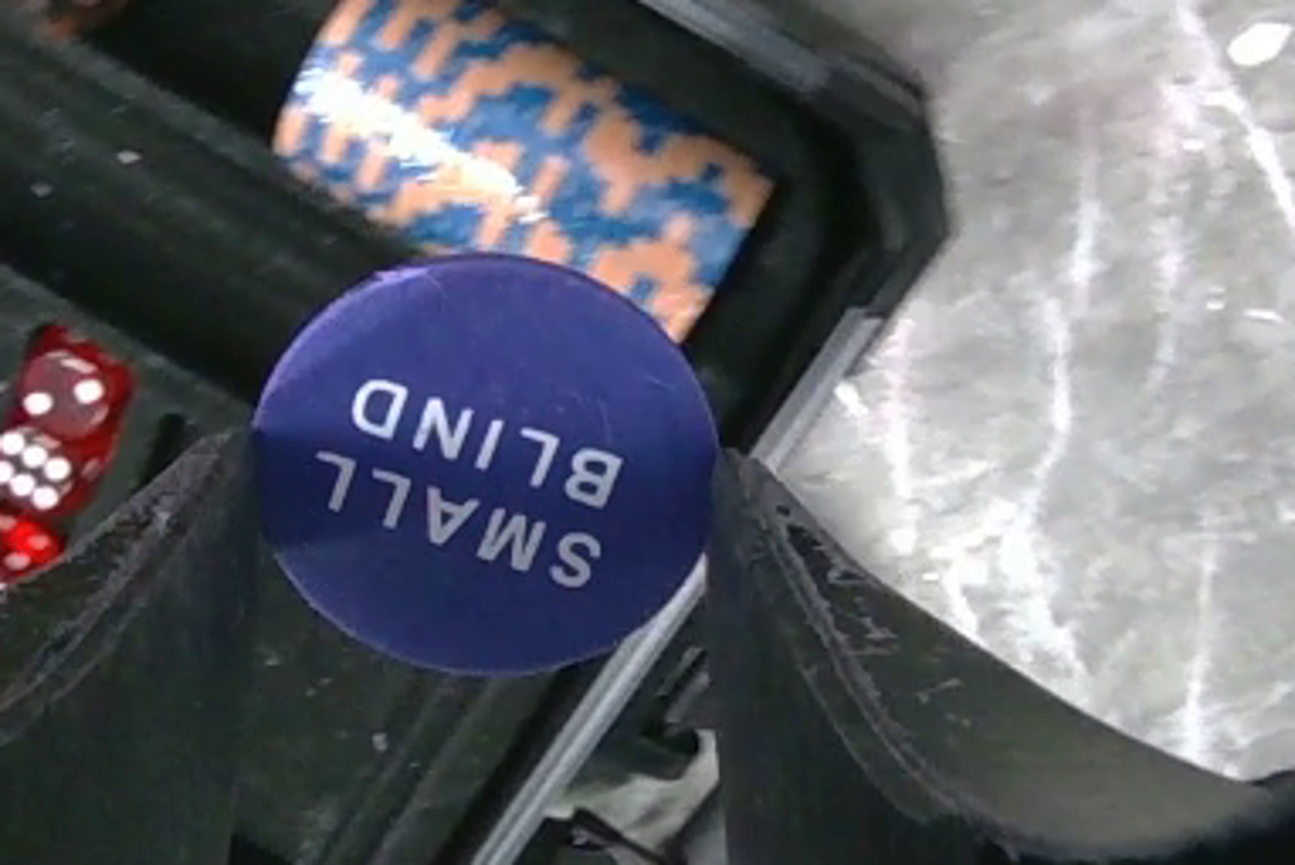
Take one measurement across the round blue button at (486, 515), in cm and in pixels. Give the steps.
Physical span: about 4.2 cm
Opposite edges: (486, 256), (486, 673)
Apparent span = 673 - 256 = 417 px
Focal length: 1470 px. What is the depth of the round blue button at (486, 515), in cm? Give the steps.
Depth = focal length * physical span / apparent span = 1470 * 4.2 / 417 = 14.8 cm
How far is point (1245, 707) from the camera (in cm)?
27.4
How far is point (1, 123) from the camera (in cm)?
26.6
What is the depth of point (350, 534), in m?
0.144
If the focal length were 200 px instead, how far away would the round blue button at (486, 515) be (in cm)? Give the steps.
Depth = focal length * physical span / apparent span = 200 * 4.2 / 417 = 2.0 cm
